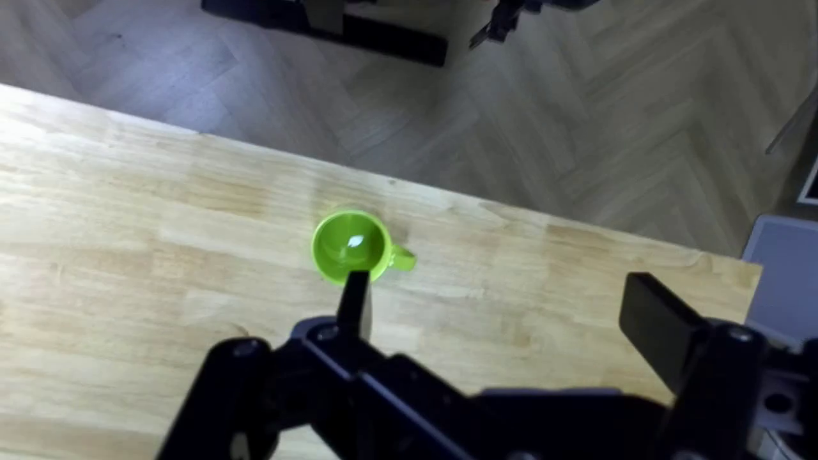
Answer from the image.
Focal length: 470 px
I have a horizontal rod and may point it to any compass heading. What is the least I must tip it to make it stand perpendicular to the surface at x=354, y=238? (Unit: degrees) 86 degrees
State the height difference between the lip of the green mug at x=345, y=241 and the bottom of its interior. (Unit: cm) 9 centimetres
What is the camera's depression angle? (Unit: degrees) 78 degrees
